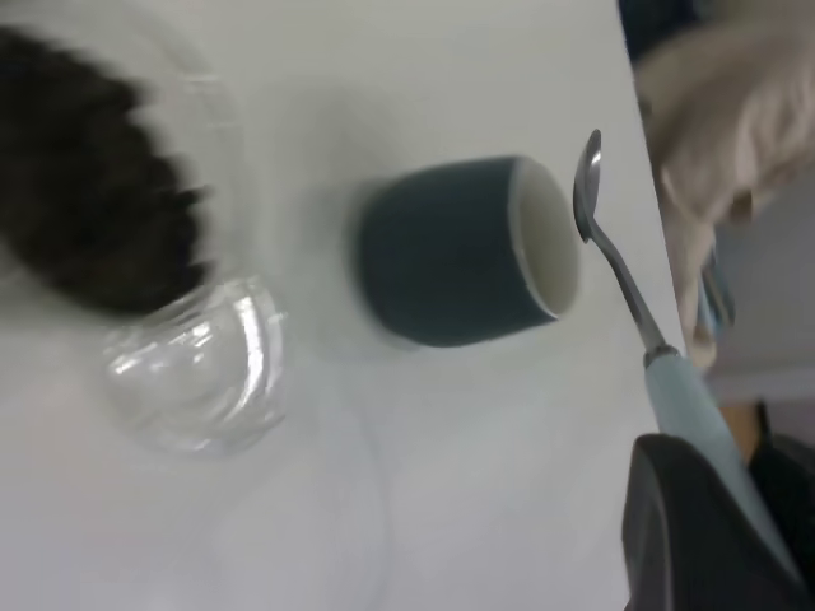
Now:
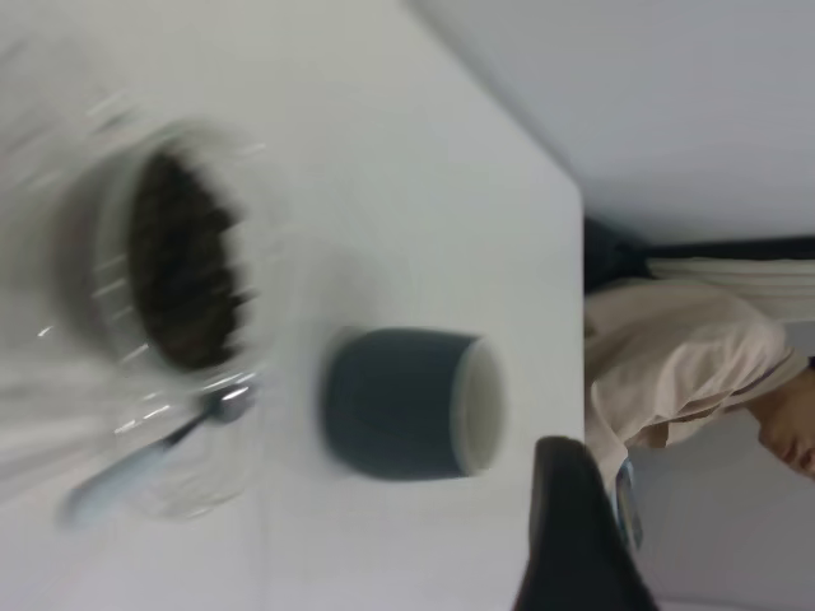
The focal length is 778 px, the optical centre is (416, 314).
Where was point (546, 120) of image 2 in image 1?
out of view
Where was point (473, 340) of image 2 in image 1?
[513, 163]
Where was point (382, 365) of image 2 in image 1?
[417, 221]
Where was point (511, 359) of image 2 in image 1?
[567, 169]
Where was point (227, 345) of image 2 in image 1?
[195, 261]
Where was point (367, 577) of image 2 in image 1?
[462, 449]
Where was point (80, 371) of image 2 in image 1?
[42, 330]
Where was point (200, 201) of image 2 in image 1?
[89, 74]
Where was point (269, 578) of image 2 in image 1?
[352, 485]
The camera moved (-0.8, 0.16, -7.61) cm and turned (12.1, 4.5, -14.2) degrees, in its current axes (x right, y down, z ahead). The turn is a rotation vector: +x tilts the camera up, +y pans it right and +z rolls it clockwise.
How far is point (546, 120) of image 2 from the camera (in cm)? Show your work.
In image 1: out of view, so can't triangulate
Depth by eye: about 79.9 cm
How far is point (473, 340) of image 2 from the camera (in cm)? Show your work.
In image 1: (513, 163)
Lens distortion: small
Without the rotation = (513, 163) rotated by (-12.1, -4.5, 14.2) degrees = (464, 348)
Shift in x = 464 - 473 = -9 px, too small to triangulate
Depth by eye: about 45.0 cm
